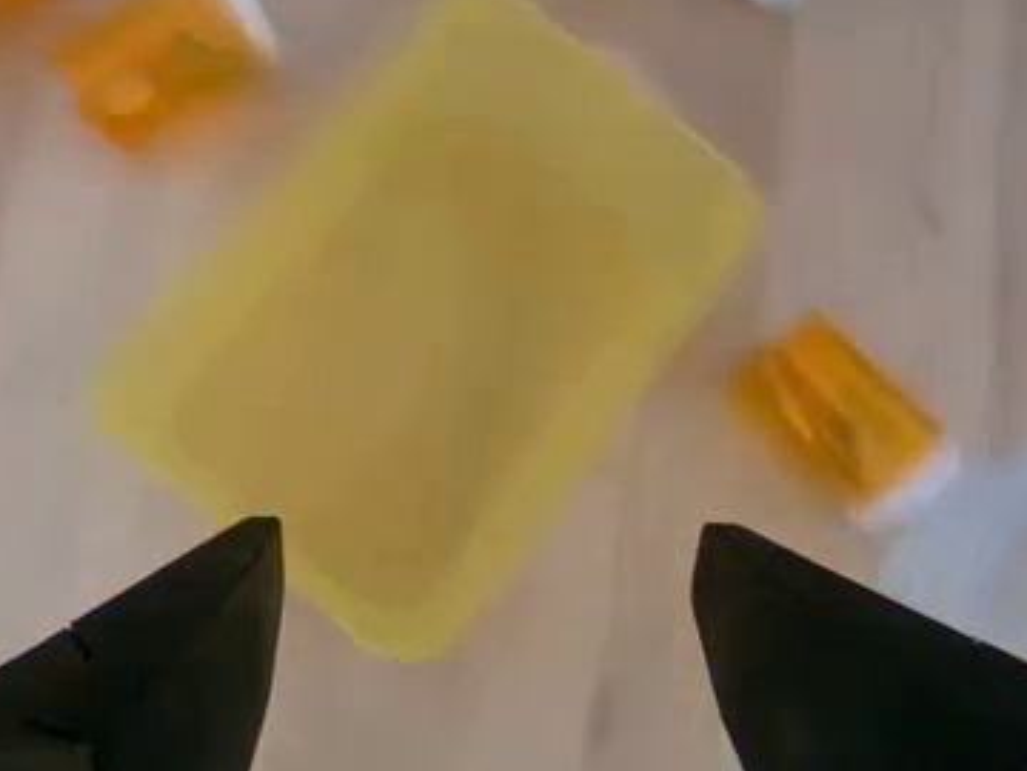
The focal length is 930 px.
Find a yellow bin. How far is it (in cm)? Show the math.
Pixel: (383, 375)
Edges: (281, 180), (600, 449)
Span in pixels = √((600 - 281)² + (449 - 180)²) = 417 px
True span ≈ 14.3 cm
Distance = focal length · true span / span in pixels = 930 · 14.3 / 417 = 31.9 cm
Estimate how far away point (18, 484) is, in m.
0.315
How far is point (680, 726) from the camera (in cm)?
32.7
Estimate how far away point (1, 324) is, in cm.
32.3
